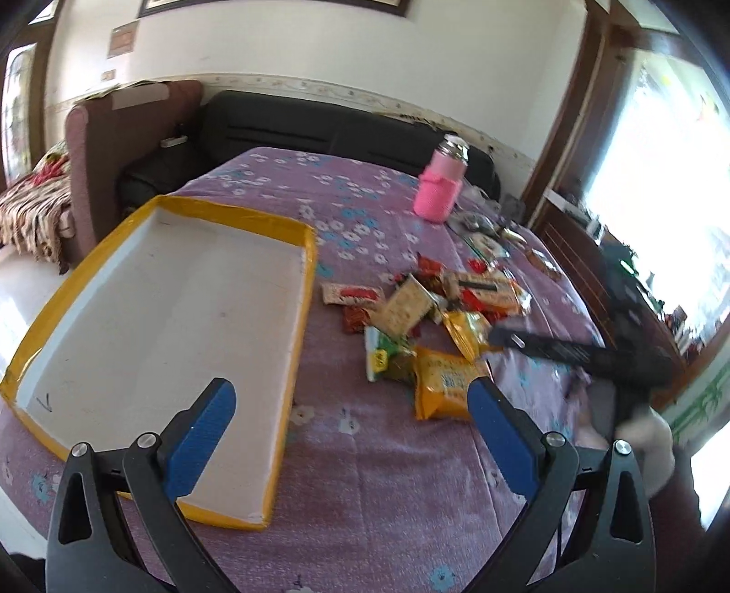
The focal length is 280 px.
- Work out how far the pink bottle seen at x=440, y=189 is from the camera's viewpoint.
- About 522 mm.
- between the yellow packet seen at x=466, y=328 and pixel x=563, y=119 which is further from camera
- Pixel x=563, y=119.
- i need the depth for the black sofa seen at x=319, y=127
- About 1353 mm.
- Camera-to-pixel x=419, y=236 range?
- About 485 mm.
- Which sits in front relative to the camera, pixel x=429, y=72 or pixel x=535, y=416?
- Pixel x=535, y=416.
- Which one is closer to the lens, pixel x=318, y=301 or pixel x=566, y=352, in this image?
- Pixel x=566, y=352.
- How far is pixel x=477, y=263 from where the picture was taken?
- About 471 mm.
